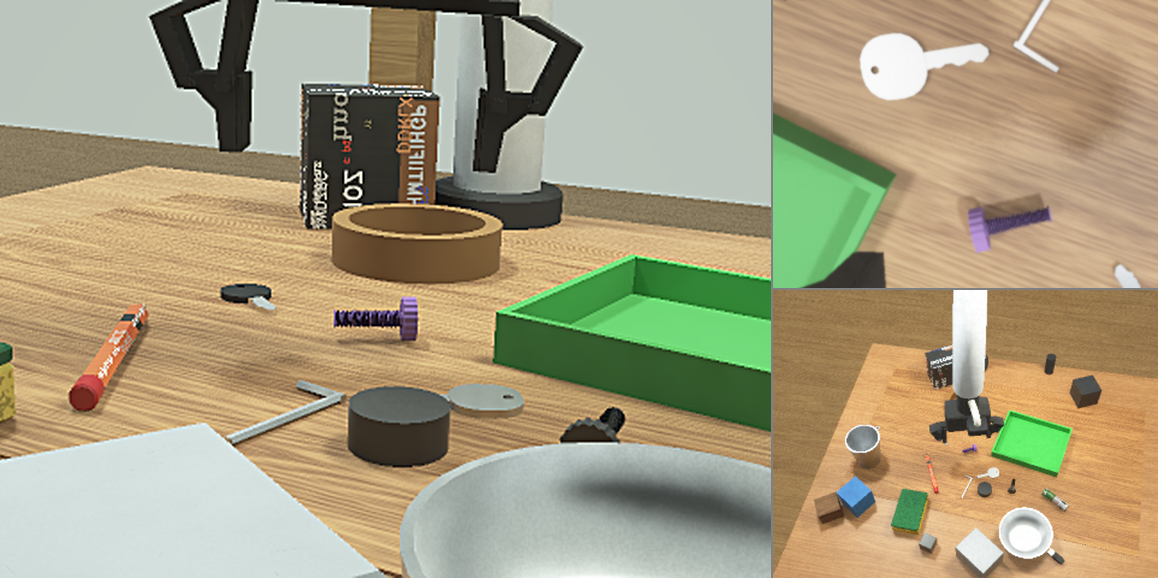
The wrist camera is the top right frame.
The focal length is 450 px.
camera depth of the point at (861, 104) (inches): 8.1
depth reading for the point at (795, 129) (inches): 8.0
the point at (847, 125) range from camera (inches): 8.2
